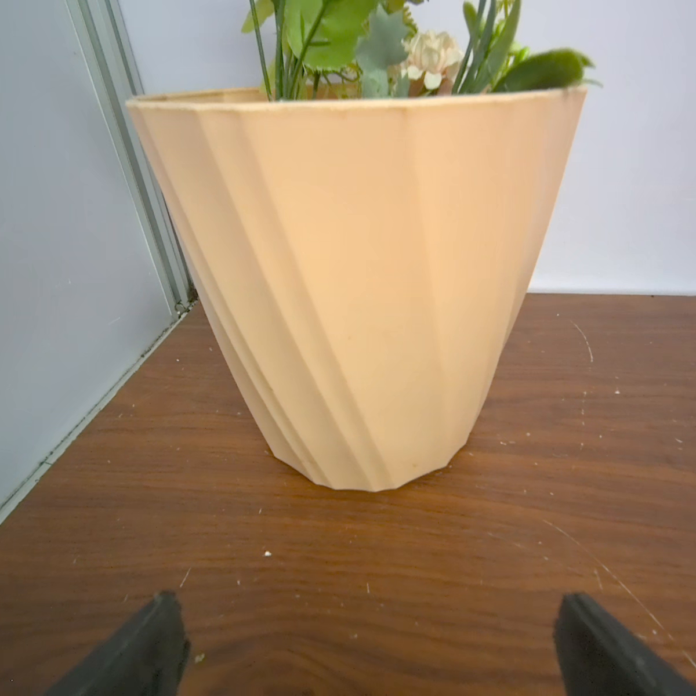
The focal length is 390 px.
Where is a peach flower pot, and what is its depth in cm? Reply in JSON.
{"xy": [351, 288], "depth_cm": 14.7}
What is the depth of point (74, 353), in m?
0.34
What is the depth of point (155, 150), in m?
0.14
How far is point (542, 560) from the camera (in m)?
0.20
